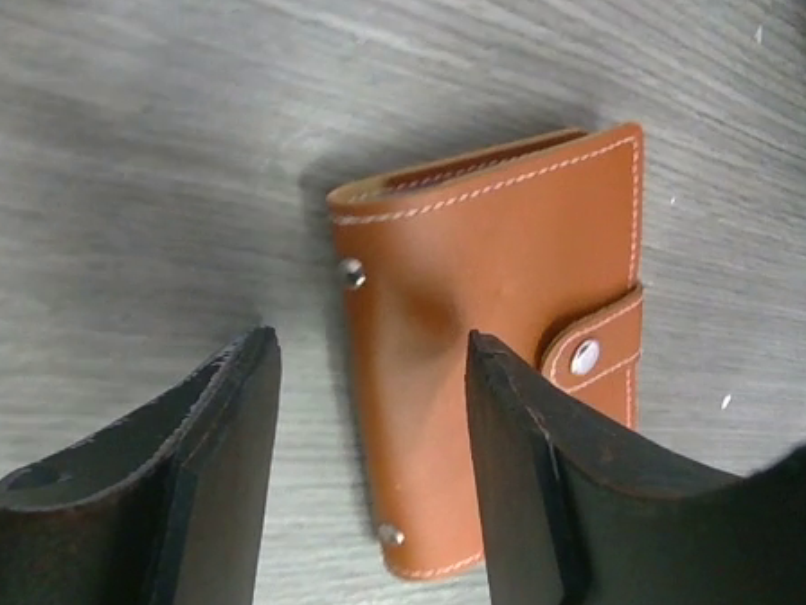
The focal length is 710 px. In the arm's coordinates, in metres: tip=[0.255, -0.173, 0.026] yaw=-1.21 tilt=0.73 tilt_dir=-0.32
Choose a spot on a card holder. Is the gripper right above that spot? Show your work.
Card holder: at (501, 314)
Where the gripper would land: (362, 344)
Gap right in the image ≈ 0.031 m
Gap up in the image ≈ 0.003 m
Image right, in the arm's axes = (cos(yaw), sin(yaw)) = (cos(-1.21), sin(-1.21)) = (0.353, -0.936)
Image up, in the arm's axes = (-sin(yaw), cos(yaw)) = (0.936, 0.353)
Move = gap right × image right + gap up × image up = 0.031 × (0.353, -0.936) + 0.003 × (0.936, 0.353) = (0.014, -0.028) m
Goal = tip + move = (0.255, -0.173) + (0.014, -0.028) = (0.269, -0.201) m
Length of the move = √(0.014² + (-0.028)²) = 0.031 m
Lined up (within 0.02 m)? 0.031 ≥ 0.02, so no
